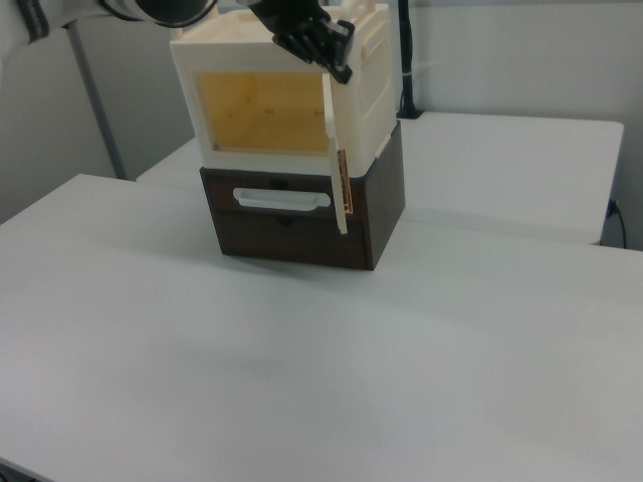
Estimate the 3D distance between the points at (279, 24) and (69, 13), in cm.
22.3
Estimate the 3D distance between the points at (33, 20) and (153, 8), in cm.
12.9
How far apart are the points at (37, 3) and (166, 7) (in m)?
0.136
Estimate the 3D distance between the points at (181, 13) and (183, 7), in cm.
0.8
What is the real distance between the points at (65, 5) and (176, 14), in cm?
12.9
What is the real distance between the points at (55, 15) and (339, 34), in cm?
30.6
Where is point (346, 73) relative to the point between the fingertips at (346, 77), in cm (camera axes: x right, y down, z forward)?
-0.1, 0.1, -2.2
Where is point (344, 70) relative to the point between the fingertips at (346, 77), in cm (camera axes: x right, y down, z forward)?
-0.4, -0.2, -2.6
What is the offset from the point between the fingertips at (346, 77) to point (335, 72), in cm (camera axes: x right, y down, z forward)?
-1.5, -0.1, -2.2
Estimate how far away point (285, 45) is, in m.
0.788
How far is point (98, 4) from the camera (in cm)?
63.2
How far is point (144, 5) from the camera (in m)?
0.569
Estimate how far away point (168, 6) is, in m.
0.573
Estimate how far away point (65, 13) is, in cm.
62.5
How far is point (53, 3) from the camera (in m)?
0.612
